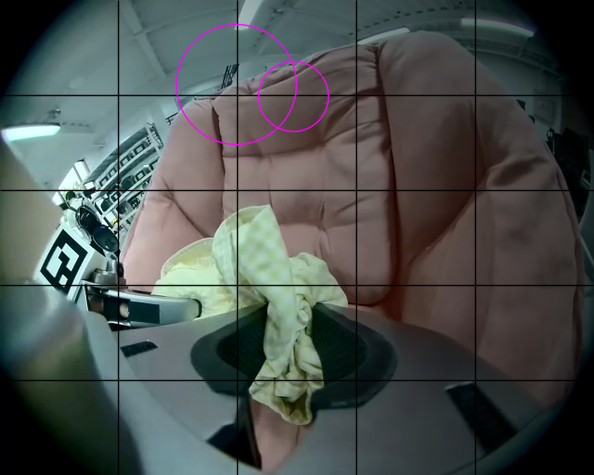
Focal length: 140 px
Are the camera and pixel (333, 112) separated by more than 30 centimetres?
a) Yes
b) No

b) No

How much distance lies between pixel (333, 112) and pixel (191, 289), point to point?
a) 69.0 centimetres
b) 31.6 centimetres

b) 31.6 centimetres

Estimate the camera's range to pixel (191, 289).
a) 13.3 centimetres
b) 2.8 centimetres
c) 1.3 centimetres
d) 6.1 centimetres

a) 13.3 centimetres

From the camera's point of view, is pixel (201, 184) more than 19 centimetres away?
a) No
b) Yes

b) Yes

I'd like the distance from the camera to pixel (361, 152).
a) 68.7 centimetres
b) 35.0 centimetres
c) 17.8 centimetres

c) 17.8 centimetres

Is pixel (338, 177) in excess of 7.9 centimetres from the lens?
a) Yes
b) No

a) Yes

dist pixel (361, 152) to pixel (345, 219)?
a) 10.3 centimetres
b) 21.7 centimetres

a) 10.3 centimetres

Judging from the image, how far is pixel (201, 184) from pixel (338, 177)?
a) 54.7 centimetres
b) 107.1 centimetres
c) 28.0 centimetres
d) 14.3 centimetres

c) 28.0 centimetres

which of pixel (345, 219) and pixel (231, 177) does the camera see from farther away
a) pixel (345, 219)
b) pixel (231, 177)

b) pixel (231, 177)

